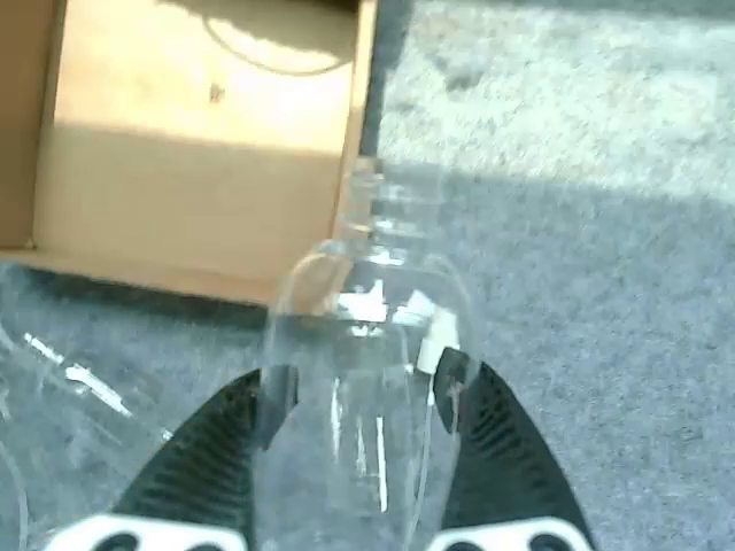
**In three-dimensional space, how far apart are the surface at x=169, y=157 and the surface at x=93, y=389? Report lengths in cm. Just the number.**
11.9

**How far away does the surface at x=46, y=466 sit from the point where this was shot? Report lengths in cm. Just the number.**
25.5

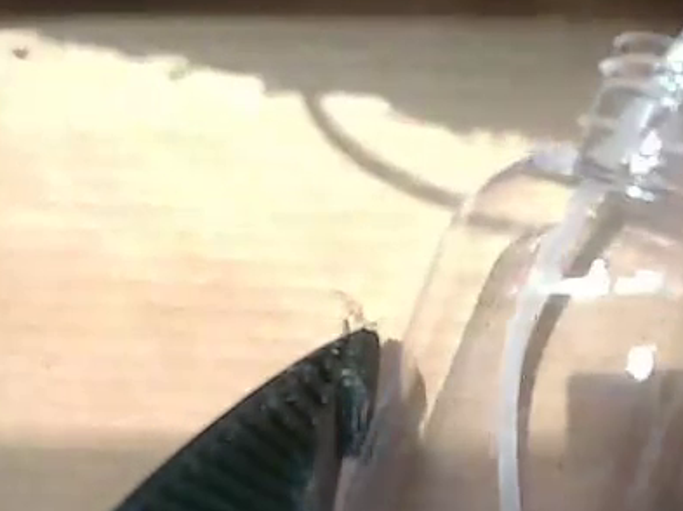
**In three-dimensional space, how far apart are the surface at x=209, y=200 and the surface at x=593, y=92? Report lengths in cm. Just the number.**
6.5

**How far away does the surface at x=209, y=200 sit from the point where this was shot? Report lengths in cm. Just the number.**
13.5

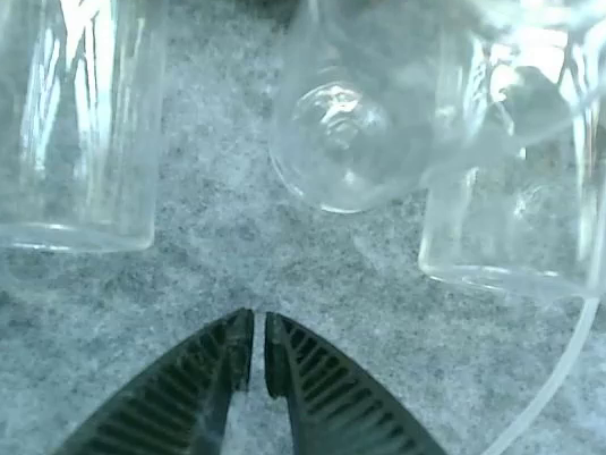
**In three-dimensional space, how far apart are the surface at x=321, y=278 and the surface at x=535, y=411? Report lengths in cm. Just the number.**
7.0

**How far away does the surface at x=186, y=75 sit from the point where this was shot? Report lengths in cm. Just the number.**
13.9

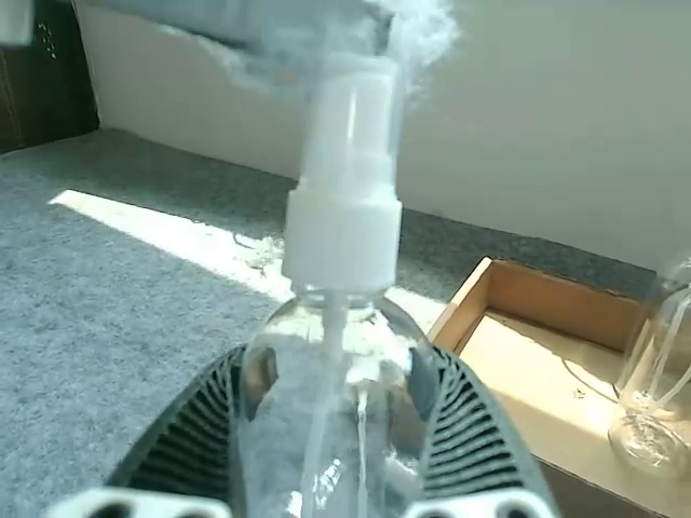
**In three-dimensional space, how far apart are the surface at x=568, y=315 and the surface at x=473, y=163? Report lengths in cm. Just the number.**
18.3

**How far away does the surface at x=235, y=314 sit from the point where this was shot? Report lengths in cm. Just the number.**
35.2

